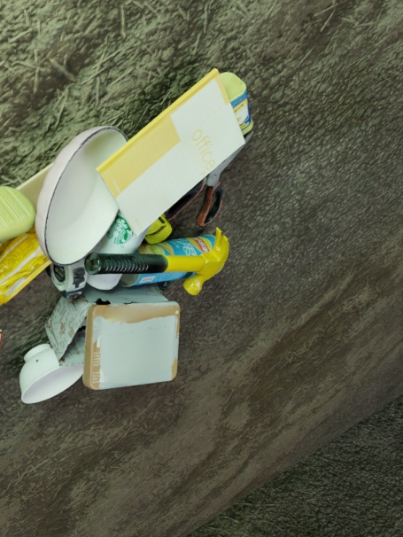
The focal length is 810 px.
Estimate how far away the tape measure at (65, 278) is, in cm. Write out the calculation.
Opposite edges: (48, 274), (86, 274)
True size ≈ 5.5 cm
Size in pixels = 86 - 48 = 38 px
Depth = focal length · true size / size in pixels = 810 · 5.5 / 38 = 117.2 cm
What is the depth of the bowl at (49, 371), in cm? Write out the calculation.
Opposite edges: (19, 373), (83, 373)
True size ≈ 10.6 cm
Size in pixels = 83 - 19 = 64 px
Depth = focal length · true size / size in pixels = 810 · 10.6 / 64 = 134.2 cm
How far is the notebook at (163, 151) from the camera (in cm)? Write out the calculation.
Opposite edges: (116, 204), (233, 107)
True size ≈ 20.2 cm
Size in pixels = √((233 - 116)² + (204 - 107)²) = 152 px
Depth = focal length · true size / size in pixels = 810 · 20.2 / 152 = 107.6 cm
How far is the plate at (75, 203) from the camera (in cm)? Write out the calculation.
Opposite edges: (87, 129), (70, 264)
True size ≈ 17.5 cm
Size in pixels = √((87 - 70)² + (264 - 129)²) = 136 px
Depth = focal length · true size / size in pixels = 810 · 17.5 / 136 = 104.2 cm
